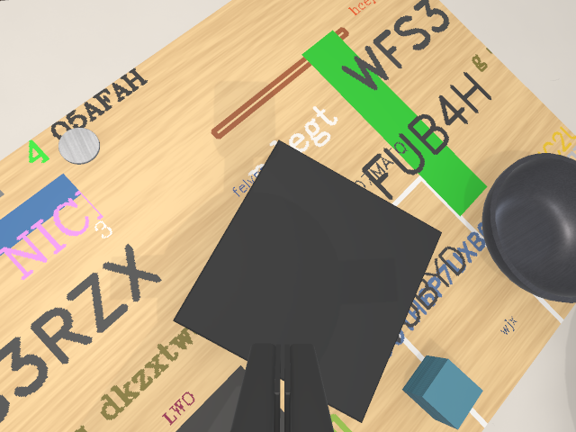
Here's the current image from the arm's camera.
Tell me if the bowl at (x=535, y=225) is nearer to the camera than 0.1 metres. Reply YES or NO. NO.
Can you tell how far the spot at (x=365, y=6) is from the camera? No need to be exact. Roughly 0.28 metres.
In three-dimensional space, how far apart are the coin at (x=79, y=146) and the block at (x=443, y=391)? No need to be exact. Roughly 0.22 metres.
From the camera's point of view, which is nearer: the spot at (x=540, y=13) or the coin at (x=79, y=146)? The coin at (x=79, y=146).
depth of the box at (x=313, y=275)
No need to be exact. Roughly 0.21 metres.
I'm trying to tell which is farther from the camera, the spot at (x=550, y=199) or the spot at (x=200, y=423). The spot at (x=550, y=199).
